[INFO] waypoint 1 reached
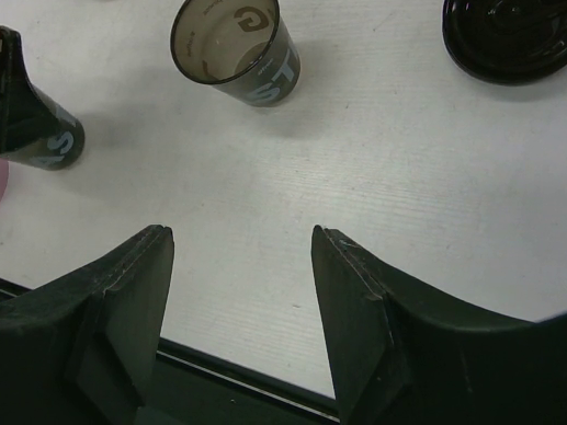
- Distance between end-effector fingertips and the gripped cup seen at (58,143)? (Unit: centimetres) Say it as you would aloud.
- thirty-four centimetres
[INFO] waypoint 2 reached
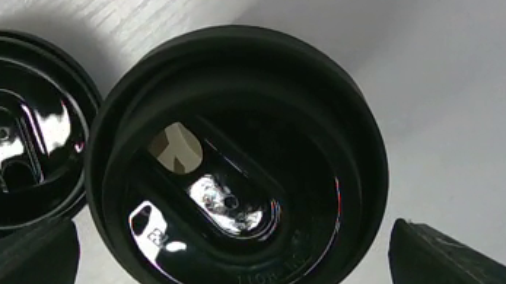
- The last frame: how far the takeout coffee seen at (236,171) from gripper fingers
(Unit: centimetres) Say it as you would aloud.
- one centimetre
